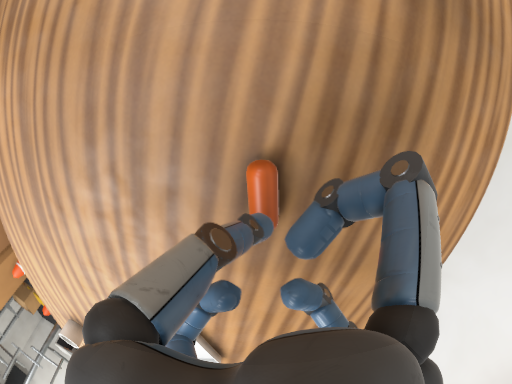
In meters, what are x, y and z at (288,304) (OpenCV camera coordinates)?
(0.021, 0.073, 0.128)

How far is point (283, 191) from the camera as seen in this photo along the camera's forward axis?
210mm

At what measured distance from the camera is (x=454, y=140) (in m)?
0.178

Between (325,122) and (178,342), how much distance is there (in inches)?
8.24

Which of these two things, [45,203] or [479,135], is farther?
[45,203]

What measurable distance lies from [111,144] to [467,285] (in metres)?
1.093

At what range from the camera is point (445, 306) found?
1.894 feet

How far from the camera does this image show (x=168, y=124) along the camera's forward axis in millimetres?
183

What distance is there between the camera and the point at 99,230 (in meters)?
0.239

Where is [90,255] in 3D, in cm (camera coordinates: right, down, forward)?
(-25.5, 9.8, 26.2)

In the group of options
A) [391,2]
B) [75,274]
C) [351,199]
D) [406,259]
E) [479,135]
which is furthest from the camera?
[75,274]

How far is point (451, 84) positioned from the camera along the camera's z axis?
15.1 centimetres

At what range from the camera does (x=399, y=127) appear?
0.178 m

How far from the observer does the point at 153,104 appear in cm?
17.4

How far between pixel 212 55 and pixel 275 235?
18.7 centimetres

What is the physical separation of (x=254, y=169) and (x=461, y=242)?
3.175 ft

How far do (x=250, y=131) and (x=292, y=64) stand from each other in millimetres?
69

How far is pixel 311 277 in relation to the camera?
0.860 ft

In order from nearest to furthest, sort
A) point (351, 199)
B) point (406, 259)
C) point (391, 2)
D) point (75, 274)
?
point (406, 259)
point (351, 199)
point (391, 2)
point (75, 274)

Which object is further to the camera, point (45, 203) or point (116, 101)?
point (45, 203)

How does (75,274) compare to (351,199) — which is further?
(75,274)

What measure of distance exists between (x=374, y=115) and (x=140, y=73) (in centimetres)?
21.8

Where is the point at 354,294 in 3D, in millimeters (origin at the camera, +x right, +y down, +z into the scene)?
(147, 153, 282)
